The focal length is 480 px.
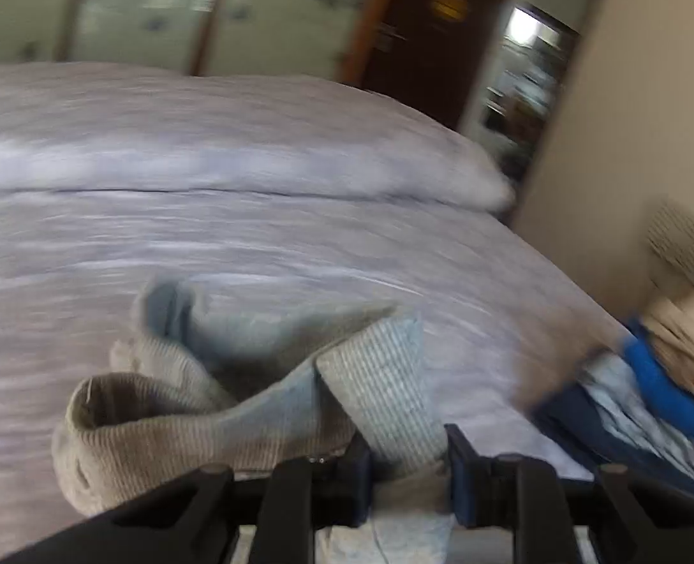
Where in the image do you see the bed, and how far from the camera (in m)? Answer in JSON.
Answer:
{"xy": [83, 244], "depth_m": 0.574}

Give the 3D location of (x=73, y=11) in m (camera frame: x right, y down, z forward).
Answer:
(-1.214, -1.174, 1.550)

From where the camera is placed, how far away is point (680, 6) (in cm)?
136.3

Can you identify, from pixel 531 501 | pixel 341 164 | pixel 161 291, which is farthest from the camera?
pixel 341 164

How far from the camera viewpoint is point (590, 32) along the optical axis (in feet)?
6.098

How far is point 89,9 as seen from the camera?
1.584 m

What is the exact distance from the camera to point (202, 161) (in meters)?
0.776

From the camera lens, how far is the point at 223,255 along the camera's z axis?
63.8 centimetres

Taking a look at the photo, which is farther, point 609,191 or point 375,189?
point 609,191

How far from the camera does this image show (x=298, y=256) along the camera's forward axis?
2.261ft

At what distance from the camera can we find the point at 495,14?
2458 millimetres

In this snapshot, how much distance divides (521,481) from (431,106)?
2.786 meters

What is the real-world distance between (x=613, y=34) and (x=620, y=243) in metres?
1.008

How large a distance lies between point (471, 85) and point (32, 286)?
2.781 m

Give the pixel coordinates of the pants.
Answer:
(251, 409)

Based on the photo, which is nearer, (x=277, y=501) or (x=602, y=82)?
(x=277, y=501)

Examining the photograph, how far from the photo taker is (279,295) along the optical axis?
58.4 cm

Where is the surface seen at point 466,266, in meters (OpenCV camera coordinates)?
(0.210, -0.029, 0.824)

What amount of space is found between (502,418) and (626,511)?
0.442 m
